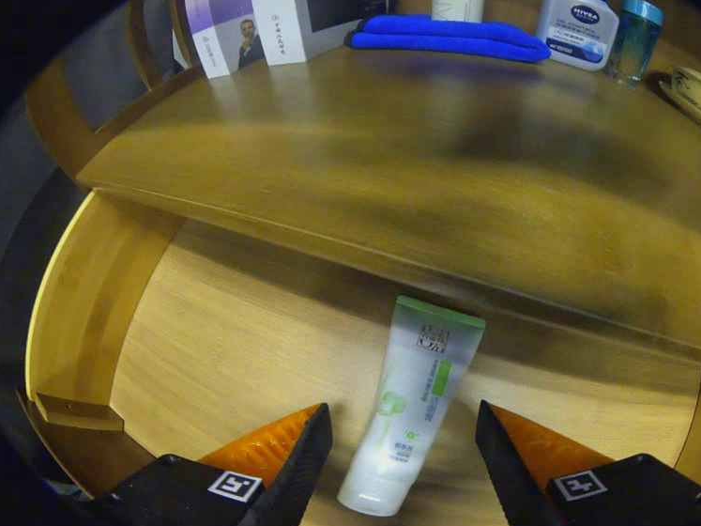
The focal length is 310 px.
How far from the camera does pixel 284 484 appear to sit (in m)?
0.072

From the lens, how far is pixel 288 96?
0.137 metres

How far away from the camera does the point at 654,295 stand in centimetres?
5.5

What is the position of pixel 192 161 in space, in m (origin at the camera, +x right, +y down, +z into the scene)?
(-0.074, -0.054, 0.120)

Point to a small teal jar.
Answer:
(635, 38)

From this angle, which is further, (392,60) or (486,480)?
(392,60)

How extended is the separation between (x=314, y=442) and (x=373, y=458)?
0.137 ft

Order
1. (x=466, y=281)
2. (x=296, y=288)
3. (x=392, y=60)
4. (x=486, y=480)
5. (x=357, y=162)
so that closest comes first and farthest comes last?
(x=466, y=281)
(x=357, y=162)
(x=486, y=480)
(x=392, y=60)
(x=296, y=288)

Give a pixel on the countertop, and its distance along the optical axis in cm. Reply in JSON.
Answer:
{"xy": [440, 174], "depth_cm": 8.9}

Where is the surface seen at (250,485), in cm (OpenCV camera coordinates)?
(-3.5, 7.2, 6.4)

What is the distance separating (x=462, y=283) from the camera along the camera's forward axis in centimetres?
7.2

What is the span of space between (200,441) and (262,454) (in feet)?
0.390

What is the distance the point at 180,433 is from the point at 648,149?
1.157 ft

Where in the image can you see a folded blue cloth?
[449, 38]

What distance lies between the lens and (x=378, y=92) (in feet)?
0.409

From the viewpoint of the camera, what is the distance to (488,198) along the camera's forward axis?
8.1 centimetres

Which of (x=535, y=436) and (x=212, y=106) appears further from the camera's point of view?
(x=212, y=106)

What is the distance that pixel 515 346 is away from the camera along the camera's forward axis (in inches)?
6.28

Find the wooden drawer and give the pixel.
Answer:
(83, 315)

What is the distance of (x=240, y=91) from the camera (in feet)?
0.512

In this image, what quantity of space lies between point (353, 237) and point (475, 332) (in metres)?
0.118
